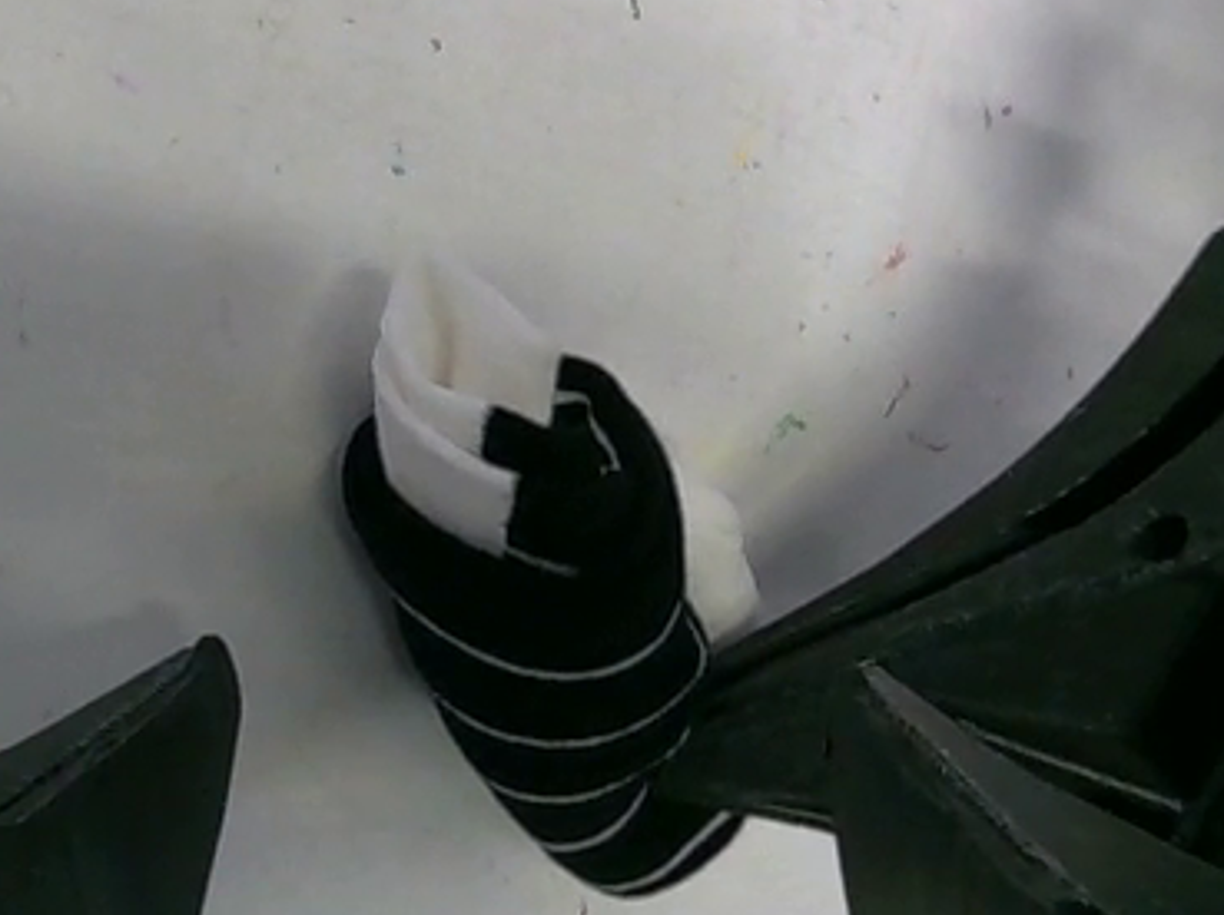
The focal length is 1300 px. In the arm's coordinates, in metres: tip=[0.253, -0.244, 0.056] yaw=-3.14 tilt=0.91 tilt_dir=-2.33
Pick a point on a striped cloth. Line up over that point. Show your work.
Striped cloth: at (562, 575)
Going straight down, the gripper lands at: (381, 616)
Error right in the image ≈ 0.014 m
Error up in the image ≈ 0.008 m
Image right, in the arm's axes = (cos(yaw), sin(yaw)) = (cos(-3.14), sin(-3.14)) = (-1.000, -0.002)
Image up, in the arm's axes = (-sin(yaw), cos(yaw)) = (0.002, -1.000)
Move = error right * image right + error up * image up = 0.014 * (-1.000, -0.002) + 0.008 * (0.002, -1.000) = (-0.014, -0.008) m
Goal = tip + move = (0.253, -0.244) + (-0.014, -0.008) = (0.239, -0.252) m
Length of the move = sqrt((-0.014)^2 + (-0.008)^2) = 0.016 m
Lined up already (within 0.02 m)? 0.016 < 0.02, so yes
